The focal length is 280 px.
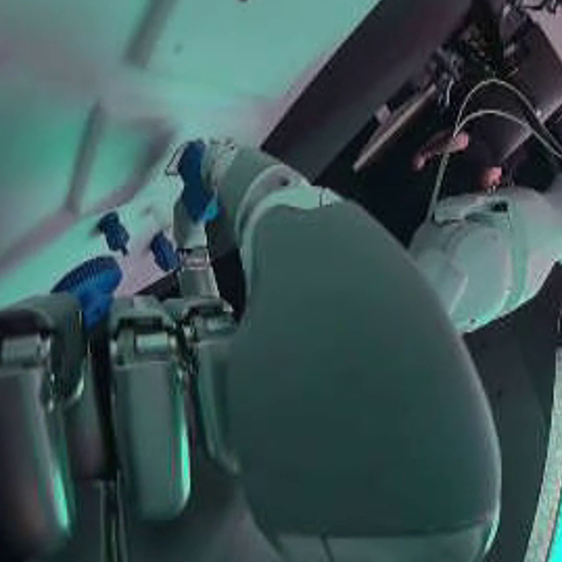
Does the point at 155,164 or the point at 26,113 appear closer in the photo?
the point at 26,113

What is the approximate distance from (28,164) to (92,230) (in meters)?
0.072

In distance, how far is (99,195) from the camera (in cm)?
11.3

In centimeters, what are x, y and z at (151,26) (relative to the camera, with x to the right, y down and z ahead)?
(-4.1, -6.6, 7.0)

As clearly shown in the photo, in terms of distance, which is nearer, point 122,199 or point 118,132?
point 118,132

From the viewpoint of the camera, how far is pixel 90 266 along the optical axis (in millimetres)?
160

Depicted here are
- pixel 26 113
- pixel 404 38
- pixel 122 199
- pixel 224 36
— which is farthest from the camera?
pixel 404 38

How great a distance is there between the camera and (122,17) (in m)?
0.062

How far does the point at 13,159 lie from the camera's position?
0.064 metres

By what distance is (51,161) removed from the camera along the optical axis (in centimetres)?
8.0

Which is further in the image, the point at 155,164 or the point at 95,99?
the point at 155,164

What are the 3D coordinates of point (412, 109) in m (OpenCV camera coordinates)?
(0.741, -0.749, 1.363)

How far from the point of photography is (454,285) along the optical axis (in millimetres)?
196

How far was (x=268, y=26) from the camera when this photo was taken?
0.354 feet

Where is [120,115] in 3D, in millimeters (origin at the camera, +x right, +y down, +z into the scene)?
(-62, -51, 91)

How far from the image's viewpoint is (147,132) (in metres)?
0.111

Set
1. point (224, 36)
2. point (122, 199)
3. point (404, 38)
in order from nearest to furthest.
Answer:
point (224, 36) → point (122, 199) → point (404, 38)

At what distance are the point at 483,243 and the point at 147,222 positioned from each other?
275mm

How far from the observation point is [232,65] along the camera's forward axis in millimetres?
115

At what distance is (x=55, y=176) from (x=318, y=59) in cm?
17.4

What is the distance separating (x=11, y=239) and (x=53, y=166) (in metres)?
0.036

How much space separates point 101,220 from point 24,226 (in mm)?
52
